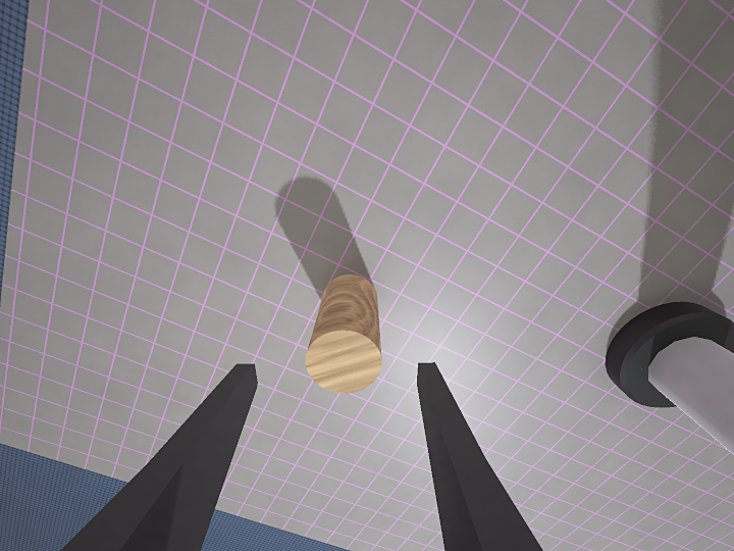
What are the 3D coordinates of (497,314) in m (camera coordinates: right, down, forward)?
(0.103, 0.031, 0.255)

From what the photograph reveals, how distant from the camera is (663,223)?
0.23m

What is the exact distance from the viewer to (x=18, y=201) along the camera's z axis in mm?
221

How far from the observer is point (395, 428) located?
11.83 inches

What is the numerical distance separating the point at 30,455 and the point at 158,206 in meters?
1.89

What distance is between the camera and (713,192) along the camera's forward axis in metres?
0.22

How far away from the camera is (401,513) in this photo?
1.139ft

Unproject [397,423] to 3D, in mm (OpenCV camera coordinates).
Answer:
(28, 137, 298)

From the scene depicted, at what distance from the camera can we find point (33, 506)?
4.877 ft

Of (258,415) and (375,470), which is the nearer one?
(258,415)

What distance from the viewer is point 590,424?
299 millimetres

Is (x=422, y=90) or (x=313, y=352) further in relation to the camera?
(x=422, y=90)

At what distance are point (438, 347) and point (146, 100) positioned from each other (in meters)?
0.27

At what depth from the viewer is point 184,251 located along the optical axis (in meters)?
0.23

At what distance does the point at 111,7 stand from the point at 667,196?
0.36 metres

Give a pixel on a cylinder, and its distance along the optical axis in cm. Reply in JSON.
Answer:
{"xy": [346, 337], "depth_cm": 17.2}

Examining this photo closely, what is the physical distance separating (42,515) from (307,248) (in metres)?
2.26

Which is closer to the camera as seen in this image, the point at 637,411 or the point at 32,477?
the point at 637,411
